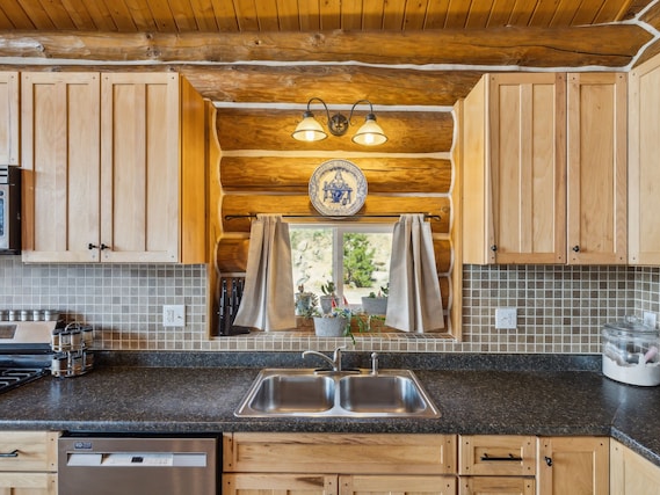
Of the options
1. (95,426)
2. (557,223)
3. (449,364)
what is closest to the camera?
(95,426)

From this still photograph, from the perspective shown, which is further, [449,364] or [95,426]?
[449,364]

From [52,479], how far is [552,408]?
1932 mm

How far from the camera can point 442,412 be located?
4.85 ft

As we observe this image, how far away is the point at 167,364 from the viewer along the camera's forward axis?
2033 millimetres

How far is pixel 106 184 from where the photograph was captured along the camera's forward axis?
5.67 ft

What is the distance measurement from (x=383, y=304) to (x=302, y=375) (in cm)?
59

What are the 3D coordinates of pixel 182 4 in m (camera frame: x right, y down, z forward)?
(-0.74, -1.23, 1.92)

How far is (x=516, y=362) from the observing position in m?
2.00

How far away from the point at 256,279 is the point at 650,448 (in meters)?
1.71

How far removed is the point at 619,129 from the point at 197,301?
2.20 metres

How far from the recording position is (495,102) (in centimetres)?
170

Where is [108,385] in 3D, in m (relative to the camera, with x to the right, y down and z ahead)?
(-1.01, 0.63, 1.74)

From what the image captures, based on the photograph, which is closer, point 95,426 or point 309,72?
point 95,426

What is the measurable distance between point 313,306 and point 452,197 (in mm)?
985

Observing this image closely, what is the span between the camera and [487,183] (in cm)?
169

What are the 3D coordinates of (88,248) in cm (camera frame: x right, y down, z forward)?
(-109, 1, 172)

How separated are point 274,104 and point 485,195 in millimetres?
1225

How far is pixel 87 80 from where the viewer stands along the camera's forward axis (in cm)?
173

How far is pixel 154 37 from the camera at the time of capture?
2051 mm

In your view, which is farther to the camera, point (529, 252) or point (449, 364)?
point (449, 364)

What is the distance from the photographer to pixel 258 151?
2.14 m

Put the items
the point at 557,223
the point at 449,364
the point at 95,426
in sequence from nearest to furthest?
the point at 95,426 < the point at 557,223 < the point at 449,364
